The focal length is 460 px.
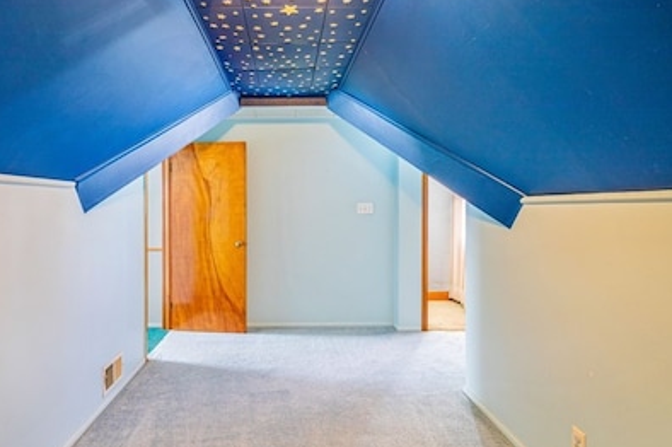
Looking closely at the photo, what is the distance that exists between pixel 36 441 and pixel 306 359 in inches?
84.7

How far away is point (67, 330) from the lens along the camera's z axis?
224 cm

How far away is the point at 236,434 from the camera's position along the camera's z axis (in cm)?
248

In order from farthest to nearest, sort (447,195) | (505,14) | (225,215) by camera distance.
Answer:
(447,195)
(225,215)
(505,14)

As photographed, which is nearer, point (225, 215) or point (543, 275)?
point (543, 275)

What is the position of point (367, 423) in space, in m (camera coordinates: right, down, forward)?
(0.16, 1.15, 2.68)

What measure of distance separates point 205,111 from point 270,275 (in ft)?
7.64

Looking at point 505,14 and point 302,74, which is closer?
point 505,14

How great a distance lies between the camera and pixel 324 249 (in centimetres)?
480

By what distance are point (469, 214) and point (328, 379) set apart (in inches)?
60.1

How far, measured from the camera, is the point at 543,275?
88.5 inches

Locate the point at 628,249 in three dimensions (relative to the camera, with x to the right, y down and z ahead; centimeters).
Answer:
(99, 9, 171)

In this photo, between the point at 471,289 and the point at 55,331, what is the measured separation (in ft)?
8.06

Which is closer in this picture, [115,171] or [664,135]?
[664,135]

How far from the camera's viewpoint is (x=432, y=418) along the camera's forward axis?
110 inches

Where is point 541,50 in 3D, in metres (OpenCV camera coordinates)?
(0.51, -0.44, 1.23)

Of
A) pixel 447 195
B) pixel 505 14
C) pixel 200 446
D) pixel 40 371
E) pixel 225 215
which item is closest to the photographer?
pixel 505 14

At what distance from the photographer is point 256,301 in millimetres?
4736

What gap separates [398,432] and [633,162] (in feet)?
6.01

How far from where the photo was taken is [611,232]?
5.88 ft

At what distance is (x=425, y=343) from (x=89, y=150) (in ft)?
10.8

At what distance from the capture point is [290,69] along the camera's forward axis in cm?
248

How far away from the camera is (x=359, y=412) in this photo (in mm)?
2832
